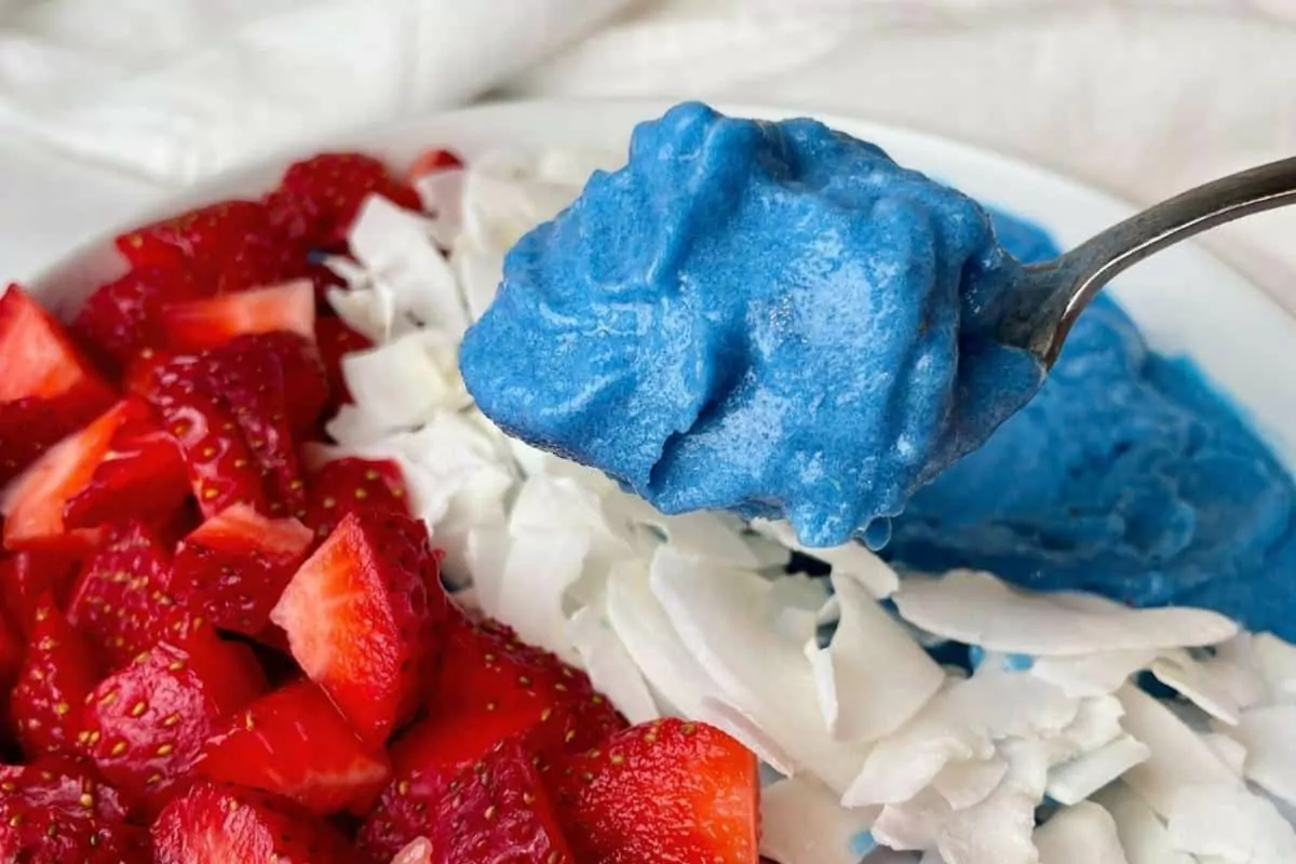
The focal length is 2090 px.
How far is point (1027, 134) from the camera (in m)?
0.313
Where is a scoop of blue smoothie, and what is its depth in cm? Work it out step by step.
Position in the image: (756, 325)
Opposite edges: (480, 322), (1036, 361)
Size in pixels = √((1036 - 480)² + (361 - 322)²) = 557 px
Real size ≈ 5.4 cm
Depth = focal length × real size / size in pixels = 2090 × 5.4 / 557 = 20.3 cm
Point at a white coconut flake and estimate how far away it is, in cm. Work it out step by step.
Position in the image: (1045, 619)
Opposite edges: (895, 604), (1230, 637)
Size in pixels = √((1230 - 895)² + (637 - 604)²) = 337 px
Real size ≈ 3.9 cm
Depth = focal length × real size / size in pixels = 2090 × 3.9 / 337 = 24.2 cm
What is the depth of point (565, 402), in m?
0.207
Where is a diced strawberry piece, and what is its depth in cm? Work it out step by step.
Position in the image: (368, 621)
Opposite edges: (365, 742), (368, 520)
Size in pixels = √((368 - 365)² + (742 - 520)²) = 222 px
Real size ≈ 2.4 cm
Depth = focal length × real size / size in pixels = 2090 × 2.4 / 222 = 22.6 cm
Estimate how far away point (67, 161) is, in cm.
31.8
